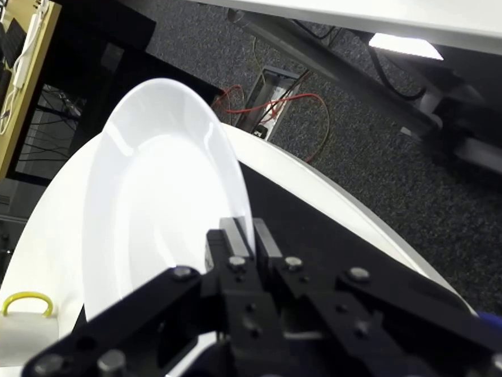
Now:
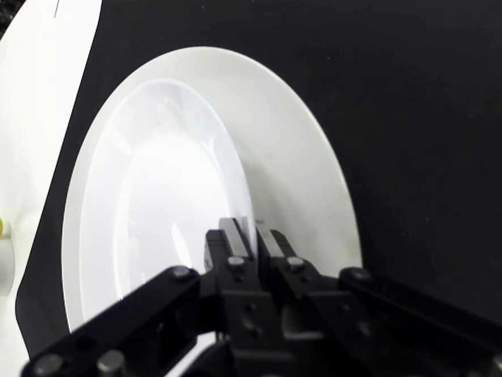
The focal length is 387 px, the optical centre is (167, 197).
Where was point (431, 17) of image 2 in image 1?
[299, 241]
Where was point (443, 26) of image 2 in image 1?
[304, 248]
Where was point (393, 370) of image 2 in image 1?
on the gripper
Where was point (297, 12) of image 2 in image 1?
hidden
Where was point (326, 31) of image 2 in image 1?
hidden
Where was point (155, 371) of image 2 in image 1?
on the gripper
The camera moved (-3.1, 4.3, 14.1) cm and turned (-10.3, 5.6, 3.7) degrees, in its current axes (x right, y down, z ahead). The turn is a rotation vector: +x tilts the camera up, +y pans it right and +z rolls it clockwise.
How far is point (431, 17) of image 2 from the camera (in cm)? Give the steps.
In image 1: (299, 241)
Lens distortion: small
With the camera's turn undone = (299, 241) rotated by (10.3, -5.6, -3.7) degrees = (258, 164)
Parallax in x = 258 - 431 = -173 px
Pixels from centre = 258 - 167 = 91 px
Depth = (focal length * move right - pixels from centre * move ahead) / parallax = (387 * (-3.1) - 91 * 14.1) / (-173) = (-1199.7 - 1283.1) / (-173) = -2482.8 / (-173) = 14.4 cm
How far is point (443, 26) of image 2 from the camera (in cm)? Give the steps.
In image 1: (304, 248)
Lens distortion: small
With the camera's turn undone = (304, 248) rotated by (10.3, -5.6, -3.7) degrees = (263, 170)
Parallax in x = 263 - 443 = -180 px
Pixels from centre = 263 - 167 = 96 px
Depth = (focal length * move right - pixels from centre * move ahead) / parallax = (387 * (-3.1) - 96 * 14.1) / (-180) = (-1199.7 - 1353.6) / (-180) = -2553.3 / (-180) = 14.2 cm
